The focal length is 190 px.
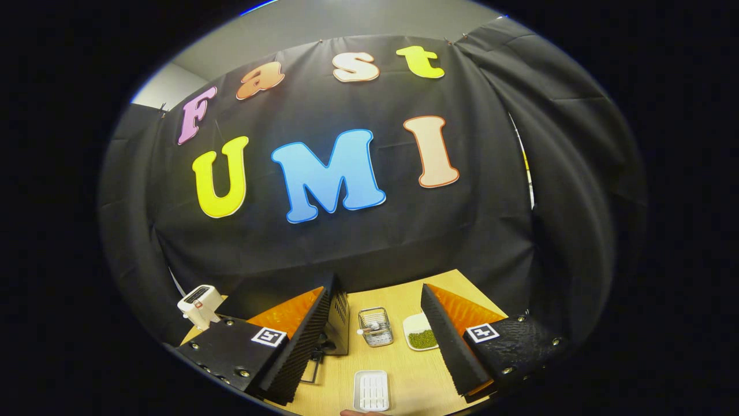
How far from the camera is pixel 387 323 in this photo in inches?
16.81

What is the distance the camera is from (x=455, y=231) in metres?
0.667

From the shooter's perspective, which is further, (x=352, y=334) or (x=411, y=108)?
(x=411, y=108)

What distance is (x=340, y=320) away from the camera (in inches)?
15.91

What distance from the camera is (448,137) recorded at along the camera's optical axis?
61.9 centimetres

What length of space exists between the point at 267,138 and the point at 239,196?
0.838ft

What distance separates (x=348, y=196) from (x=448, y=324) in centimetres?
56.9

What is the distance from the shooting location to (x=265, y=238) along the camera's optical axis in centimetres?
60.2

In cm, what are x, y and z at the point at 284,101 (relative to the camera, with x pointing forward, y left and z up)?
(52.3, 32.5, 46.9)

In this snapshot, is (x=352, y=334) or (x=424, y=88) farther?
(x=424, y=88)

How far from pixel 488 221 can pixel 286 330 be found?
2.587 ft

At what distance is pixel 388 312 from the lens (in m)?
0.510

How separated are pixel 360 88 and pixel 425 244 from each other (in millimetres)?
727

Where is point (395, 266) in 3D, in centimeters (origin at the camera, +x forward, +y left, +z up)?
(66.6, -9.3, -23.4)

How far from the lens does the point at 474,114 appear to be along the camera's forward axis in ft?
1.959

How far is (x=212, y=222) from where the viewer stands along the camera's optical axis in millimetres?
545
